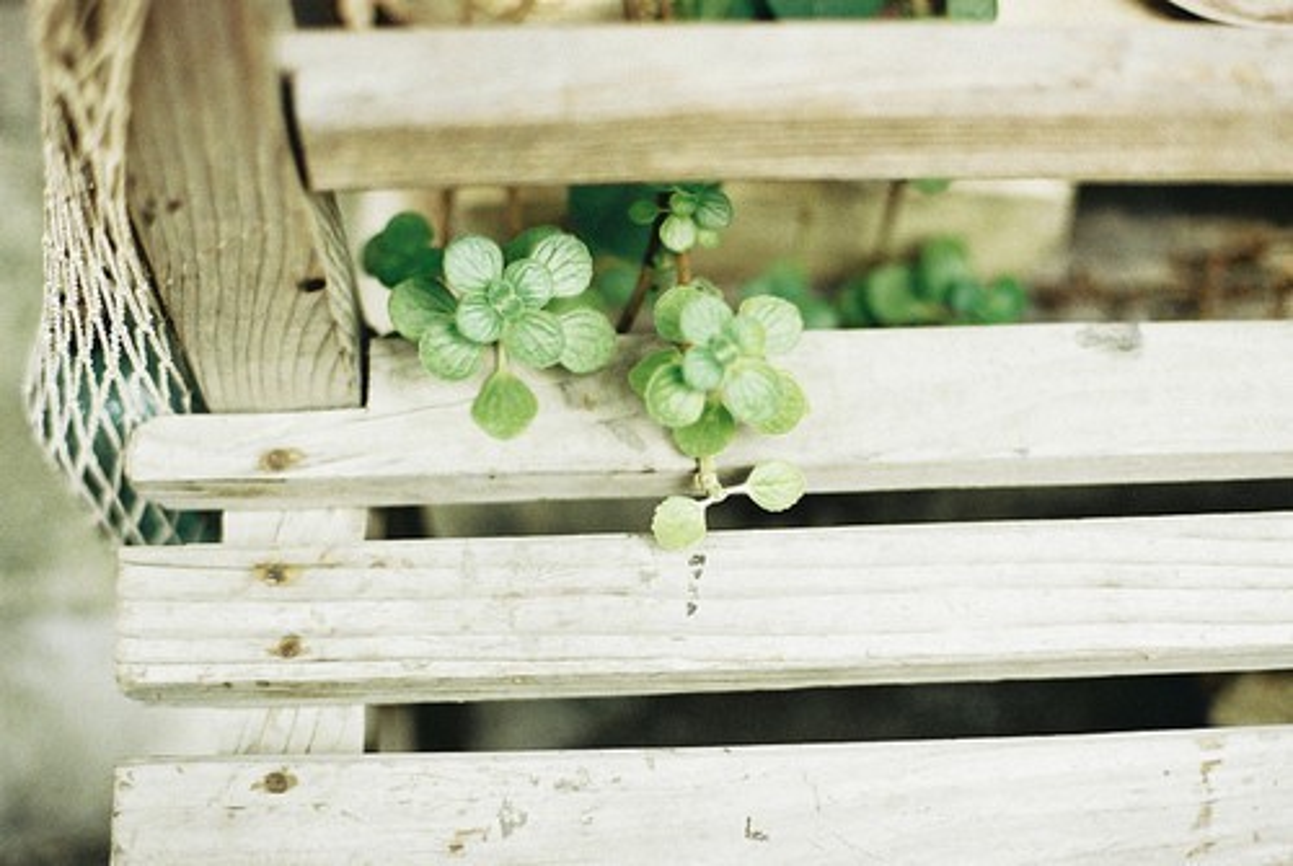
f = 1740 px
Tell me the distance between the small leaf cluster at column 901, row 293 and the plant stem at column 645, row 270. Reply in plain English. approx 210 mm
The surface at column 883, row 657 from the surface at column 596, row 63, distance? Reply in plain English. The distance is about 228 mm.
I need to know which of the plant stem at column 645, row 270 and the green plant at column 709, row 363 is farther from the camera. Reply in plain English. It's the plant stem.
Depth of the small leaf cluster at column 901, row 293 minus depth of the surface at column 596, row 63? Reply in plain English. Depth difference is 325 mm.
Which one is more distant from the lens: the surface at column 981, row 704 or the surface at column 314, row 308? Reply in plain English. The surface at column 981, row 704 is further away.
How far from the surface at column 314, row 308 is the green plant at column 709, row 363? Reply in plain English. About 130 mm, straight-line.
Tell me the distance between the camera and the surface at column 883, row 657. Reply in plain English. I'd say 595 mm.
